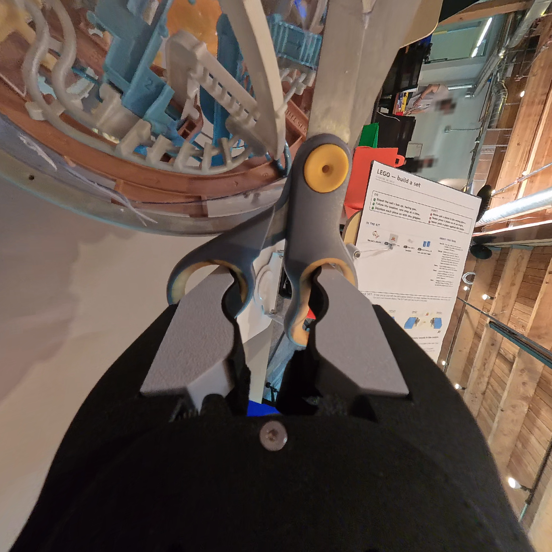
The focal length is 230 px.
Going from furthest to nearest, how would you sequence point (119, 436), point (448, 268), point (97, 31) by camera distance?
1. point (448, 268)
2. point (97, 31)
3. point (119, 436)

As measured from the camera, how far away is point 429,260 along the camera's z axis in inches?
17.19

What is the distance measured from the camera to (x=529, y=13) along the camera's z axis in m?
4.470

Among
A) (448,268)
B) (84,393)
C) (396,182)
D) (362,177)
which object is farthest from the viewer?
(362,177)

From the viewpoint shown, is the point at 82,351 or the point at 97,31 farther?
the point at 82,351

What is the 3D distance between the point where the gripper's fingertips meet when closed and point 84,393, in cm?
21.2

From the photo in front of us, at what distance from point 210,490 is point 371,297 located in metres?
0.405

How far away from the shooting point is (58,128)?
0.082 m

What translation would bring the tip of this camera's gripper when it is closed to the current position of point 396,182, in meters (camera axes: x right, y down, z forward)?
(0.195, -0.137, 0.223)

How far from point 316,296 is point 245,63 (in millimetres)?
85

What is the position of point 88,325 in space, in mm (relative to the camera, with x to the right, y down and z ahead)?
(-158, 42, 195)

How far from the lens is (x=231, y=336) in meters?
0.077

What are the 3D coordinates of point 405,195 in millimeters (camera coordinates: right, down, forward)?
(216, -134, 387)

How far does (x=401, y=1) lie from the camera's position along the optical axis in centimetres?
7.4

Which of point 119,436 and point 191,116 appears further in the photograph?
point 191,116

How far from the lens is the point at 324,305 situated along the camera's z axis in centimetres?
9.3

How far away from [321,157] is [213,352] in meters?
0.082

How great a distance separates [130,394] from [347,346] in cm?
6.3

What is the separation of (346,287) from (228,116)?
8.3 centimetres

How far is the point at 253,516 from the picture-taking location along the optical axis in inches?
1.55

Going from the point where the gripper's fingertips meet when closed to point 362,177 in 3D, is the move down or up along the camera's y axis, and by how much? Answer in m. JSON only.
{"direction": "up", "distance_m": 0.619}

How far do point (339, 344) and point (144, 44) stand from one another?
11.3 centimetres

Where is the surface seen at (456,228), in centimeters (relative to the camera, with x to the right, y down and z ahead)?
(34.9, -9.1, 44.7)

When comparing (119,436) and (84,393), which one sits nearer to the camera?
(119,436)

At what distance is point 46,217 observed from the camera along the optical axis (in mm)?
157

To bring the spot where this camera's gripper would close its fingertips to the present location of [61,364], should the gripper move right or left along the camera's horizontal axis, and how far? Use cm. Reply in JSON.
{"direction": "left", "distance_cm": 17.0}

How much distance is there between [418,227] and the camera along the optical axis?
41.1 cm
